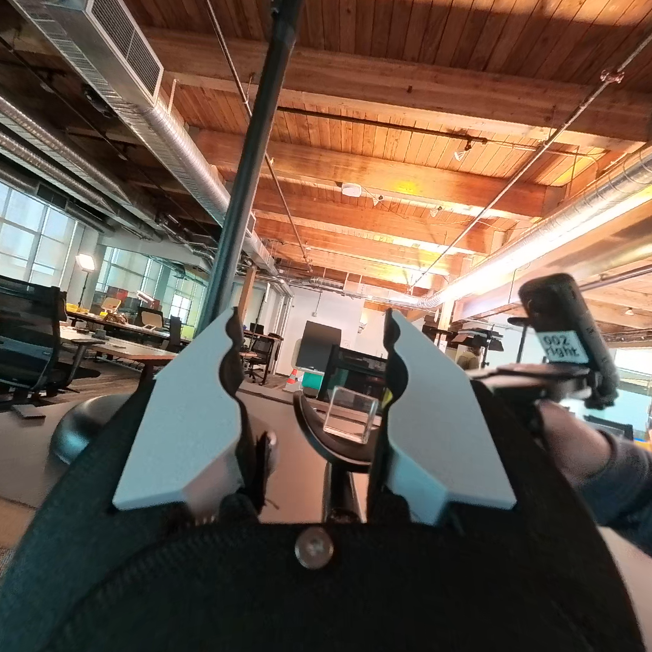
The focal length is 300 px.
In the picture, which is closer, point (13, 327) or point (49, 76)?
point (13, 327)

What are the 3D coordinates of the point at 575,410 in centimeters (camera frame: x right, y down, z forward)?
(257.6, 89.1, 318.6)

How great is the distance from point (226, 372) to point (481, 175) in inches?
176.32

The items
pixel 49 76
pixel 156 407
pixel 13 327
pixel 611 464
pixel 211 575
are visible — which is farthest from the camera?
pixel 49 76

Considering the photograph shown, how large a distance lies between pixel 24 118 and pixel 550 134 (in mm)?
5633

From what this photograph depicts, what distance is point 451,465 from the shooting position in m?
0.07

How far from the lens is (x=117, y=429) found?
2.84 inches

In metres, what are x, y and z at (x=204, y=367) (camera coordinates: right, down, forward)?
(-0.038, 0.013, 0.093)

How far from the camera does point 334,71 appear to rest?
8.714 feet

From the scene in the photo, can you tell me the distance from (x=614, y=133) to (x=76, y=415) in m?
3.60

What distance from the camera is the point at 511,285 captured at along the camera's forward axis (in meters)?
4.99

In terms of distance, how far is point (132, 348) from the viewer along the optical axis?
2432 mm

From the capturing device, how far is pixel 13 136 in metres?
4.27

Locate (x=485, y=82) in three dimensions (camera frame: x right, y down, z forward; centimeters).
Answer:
(126.3, -191.4, 255.9)

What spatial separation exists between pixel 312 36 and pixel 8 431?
335.4cm

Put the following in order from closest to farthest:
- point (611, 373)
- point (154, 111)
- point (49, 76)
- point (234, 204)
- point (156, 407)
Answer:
point (156, 407) → point (611, 373) → point (234, 204) → point (154, 111) → point (49, 76)

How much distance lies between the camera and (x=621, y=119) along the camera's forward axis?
2461mm

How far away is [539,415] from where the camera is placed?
229mm

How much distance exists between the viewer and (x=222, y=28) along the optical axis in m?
2.68

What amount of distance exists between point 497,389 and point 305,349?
2.00 meters

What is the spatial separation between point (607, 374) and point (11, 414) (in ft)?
1.97

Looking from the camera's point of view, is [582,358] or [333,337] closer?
[582,358]

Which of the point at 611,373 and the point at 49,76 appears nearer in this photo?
the point at 611,373
